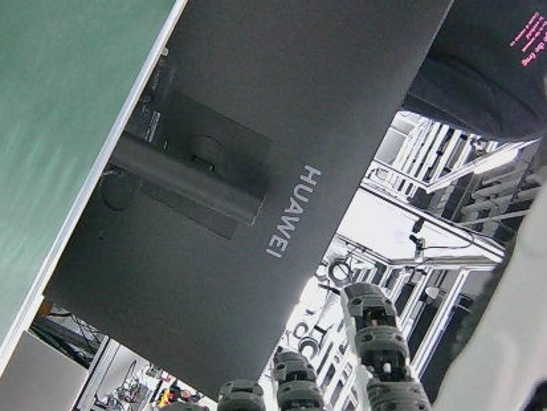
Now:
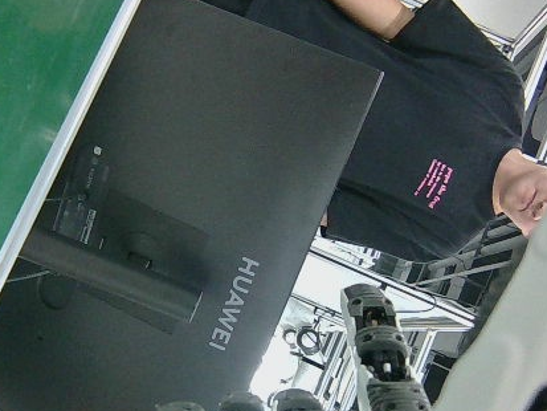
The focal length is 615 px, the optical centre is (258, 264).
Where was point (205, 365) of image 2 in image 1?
[261, 271]
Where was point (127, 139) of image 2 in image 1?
[195, 40]
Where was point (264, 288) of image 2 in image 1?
[324, 197]
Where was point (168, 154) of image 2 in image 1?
[236, 57]
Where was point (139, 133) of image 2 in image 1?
[208, 34]
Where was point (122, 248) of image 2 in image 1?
[185, 152]
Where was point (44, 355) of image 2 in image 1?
[104, 255]
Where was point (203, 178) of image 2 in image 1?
[270, 83]
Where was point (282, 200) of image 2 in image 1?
[349, 109]
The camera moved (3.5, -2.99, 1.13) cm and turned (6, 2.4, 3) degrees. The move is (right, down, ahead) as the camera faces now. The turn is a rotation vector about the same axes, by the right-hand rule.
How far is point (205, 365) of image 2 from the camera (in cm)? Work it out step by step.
Same point in image 1: (261, 271)
Lens distortion: small
With the camera's turn undone = (261, 271) rotated by (-6, -2.4, -3) degrees = (237, 336)
Parallax in x = 237 − 205 = 32 px
Pixels from centre = 237 − 258 = -21 px
Depth = (focal length × move right − pixels from centre × move ahead) / parallax = (615 × 3.5 − (-21) × 1.13) / 32 = (2152.5 − (-23.73)) / 32 = 2176.23 / 32 = 68.0 cm
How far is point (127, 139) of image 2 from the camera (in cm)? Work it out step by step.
Same point in image 1: (195, 40)
Lens distortion: small
With the camera's turn undone = (195, 40) rotated by (-6, -2.4, -3) degrees = (162, 114)
Parallax in x = 162 − 127 = 35 px
Pixels from centre = 162 − 258 = -96 px
Depth = (focal length × move right − pixels from centre × move ahead) / parallax = (615 × 3.5 − (-96) × 1.13) / 35 = (2152.5 − (-108.48)) / 35 = 2260.98 / 35 = 64.6 cm
